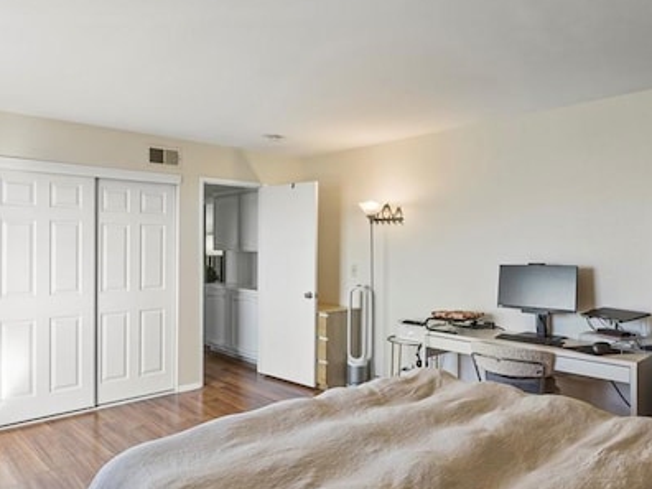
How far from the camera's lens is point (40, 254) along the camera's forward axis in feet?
12.1

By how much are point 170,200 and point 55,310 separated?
1.35m

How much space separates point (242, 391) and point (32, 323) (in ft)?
6.35

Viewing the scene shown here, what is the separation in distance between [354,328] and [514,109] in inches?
96.0

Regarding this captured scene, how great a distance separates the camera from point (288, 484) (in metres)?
1.38

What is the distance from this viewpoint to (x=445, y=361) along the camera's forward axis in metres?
4.38

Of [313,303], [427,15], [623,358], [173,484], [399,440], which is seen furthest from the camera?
[313,303]

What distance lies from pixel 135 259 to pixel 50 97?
1520 millimetres

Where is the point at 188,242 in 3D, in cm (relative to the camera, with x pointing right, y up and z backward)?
(-129, 1, -453)

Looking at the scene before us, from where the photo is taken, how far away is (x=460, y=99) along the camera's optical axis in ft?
11.4

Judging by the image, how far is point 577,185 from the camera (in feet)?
12.0

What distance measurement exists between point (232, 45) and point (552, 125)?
248 centimetres

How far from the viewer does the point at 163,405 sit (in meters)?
4.12

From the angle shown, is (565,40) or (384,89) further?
(384,89)

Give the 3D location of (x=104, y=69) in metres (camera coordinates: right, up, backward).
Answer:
(-1.27, 1.00, -2.75)

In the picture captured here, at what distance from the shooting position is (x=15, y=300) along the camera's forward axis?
3576mm

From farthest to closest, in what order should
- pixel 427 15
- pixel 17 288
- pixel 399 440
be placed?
pixel 17 288, pixel 427 15, pixel 399 440

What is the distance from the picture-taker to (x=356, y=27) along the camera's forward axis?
232 cm

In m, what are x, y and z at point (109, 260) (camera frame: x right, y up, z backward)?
(-1.84, -0.14, -4.07)

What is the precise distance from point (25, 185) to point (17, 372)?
143 cm

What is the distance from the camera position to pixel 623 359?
9.71 ft

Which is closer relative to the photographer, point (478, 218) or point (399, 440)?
point (399, 440)

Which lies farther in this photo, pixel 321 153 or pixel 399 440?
pixel 321 153
